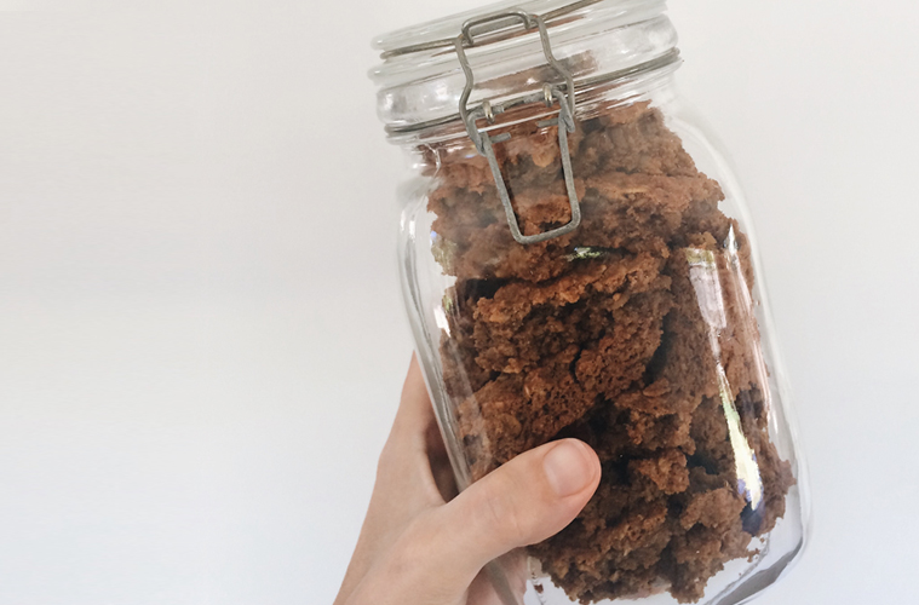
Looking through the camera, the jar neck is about 0.255 metres away.
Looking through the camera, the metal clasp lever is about 0.239 metres away.
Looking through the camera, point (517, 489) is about 0.253 metres away.
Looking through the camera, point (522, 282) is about 0.253 metres away.
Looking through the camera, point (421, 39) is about 0.260 metres away.
